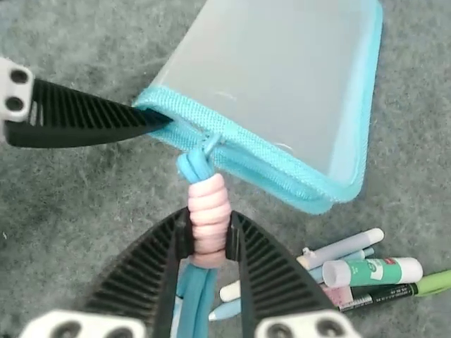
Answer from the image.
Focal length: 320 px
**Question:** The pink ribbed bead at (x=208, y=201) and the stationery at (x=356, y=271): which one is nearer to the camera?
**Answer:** pink ribbed bead

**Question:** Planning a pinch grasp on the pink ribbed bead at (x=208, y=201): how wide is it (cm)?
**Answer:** 1.6

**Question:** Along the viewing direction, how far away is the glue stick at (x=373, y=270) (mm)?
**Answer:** 249

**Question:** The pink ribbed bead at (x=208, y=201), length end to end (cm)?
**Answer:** 3.6

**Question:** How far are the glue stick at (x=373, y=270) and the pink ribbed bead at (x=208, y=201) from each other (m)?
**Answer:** 0.182

